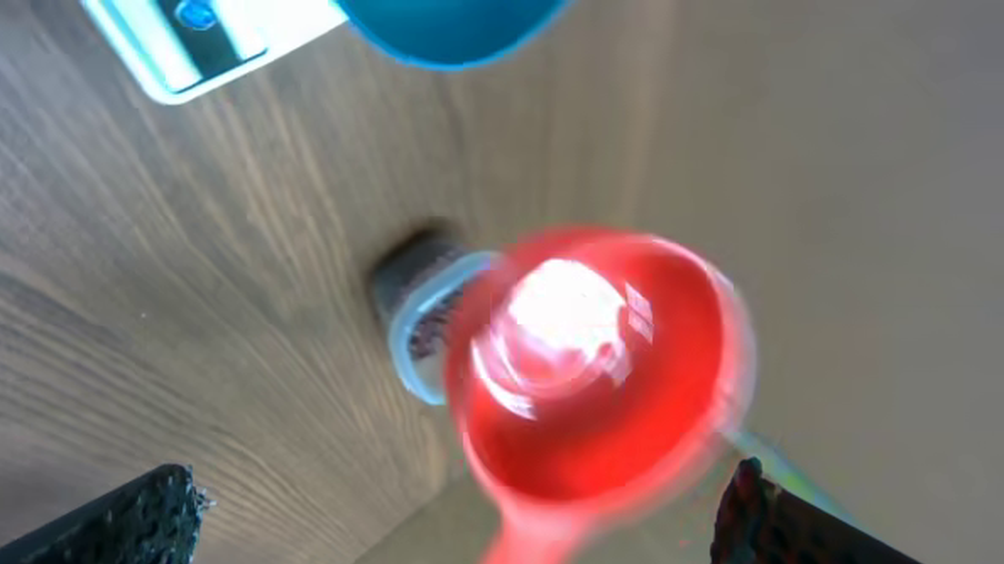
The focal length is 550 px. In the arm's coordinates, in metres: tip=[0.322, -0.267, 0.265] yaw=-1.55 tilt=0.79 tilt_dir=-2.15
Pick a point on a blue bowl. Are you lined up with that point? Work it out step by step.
Blue bowl: pixel (441, 34)
Spot straight below the gripper: (50, 1)
Offset right in the picture ≈ 0.140 m
Offset up in the picture ≈ -0.022 m
Picture right, in the arm's axes = (cos(yaw), sin(yaw)) = (cos(-1.55), sin(-1.55)) = (0.021, -1.000)
Picture up, in the arm's axes = (-sin(yaw), cos(yaw)) = (1.000, 0.021)
Move = offset right × picture right + offset up × picture up = 0.140 × (0.021, -1.000) + (-0.022) × (1.000, 0.021) = (-0.019, -0.140) m
Goal = tip + move = (0.322, -0.267) + (-0.019, -0.140) = (0.303, -0.407) m
Distance to move = √((-0.019)² + (-0.140)²) = 0.141 m
Lined up (within 0.02 m)? 0.141 ≥ 0.02, so no
